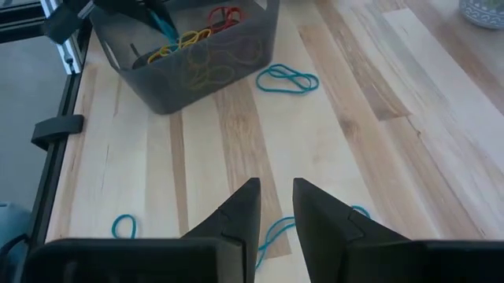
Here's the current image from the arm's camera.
the shallow dark grey plastic bin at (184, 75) lateral offset from the fingertips: Left 87 mm.
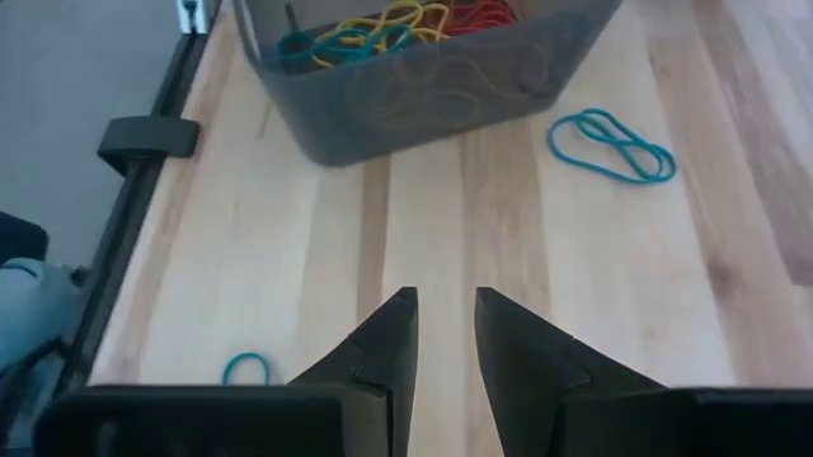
the shallow dark grey plastic bin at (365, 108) lateral offset from the fingertips: Left 33 mm.
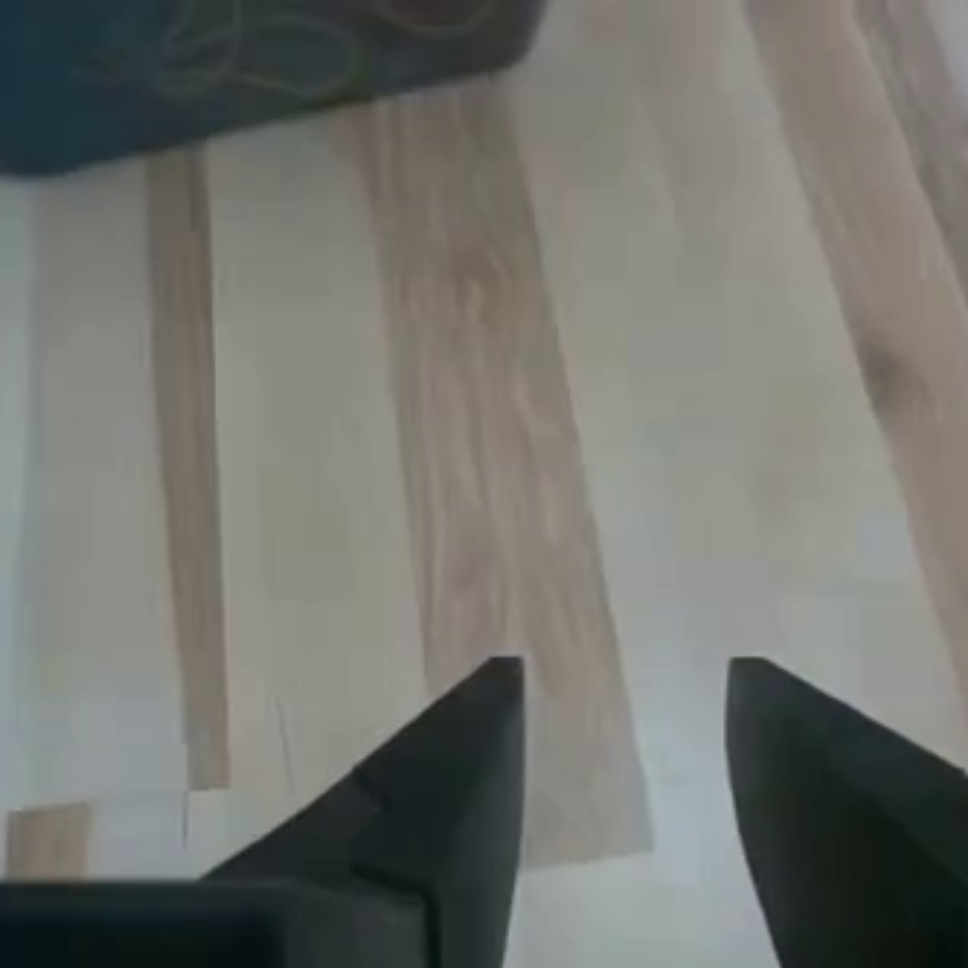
the shallow dark grey plastic bin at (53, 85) lateral offset from the fingertips: Left 124 mm.
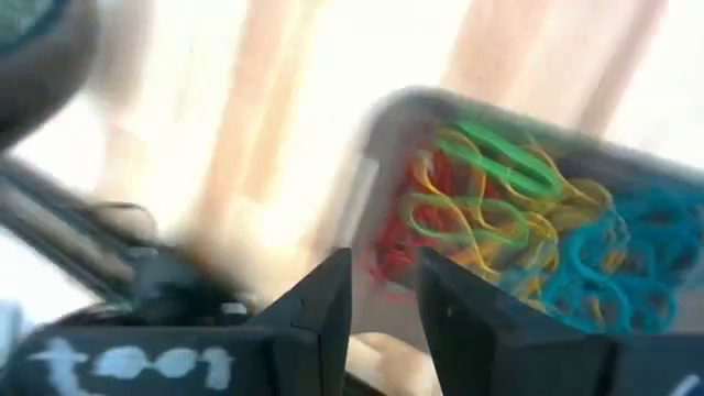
the shallow dark grey plastic bin at (419, 109) lateral offset from the fingertips: Right 31 mm.
